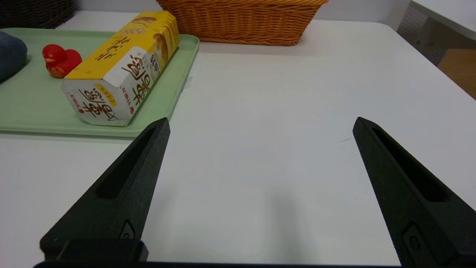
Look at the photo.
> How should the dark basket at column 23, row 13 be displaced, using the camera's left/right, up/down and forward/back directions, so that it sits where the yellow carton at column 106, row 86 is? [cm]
26.3cm right, 17.4cm down, 20.3cm back
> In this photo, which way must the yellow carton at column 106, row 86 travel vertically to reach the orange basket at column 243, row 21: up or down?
up
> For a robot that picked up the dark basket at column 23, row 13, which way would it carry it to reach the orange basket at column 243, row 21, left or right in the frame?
right
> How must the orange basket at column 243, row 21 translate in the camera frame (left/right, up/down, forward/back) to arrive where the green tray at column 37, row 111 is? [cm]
25.1cm left, 16.3cm down, 12.0cm back
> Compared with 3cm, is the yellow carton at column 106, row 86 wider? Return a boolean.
true
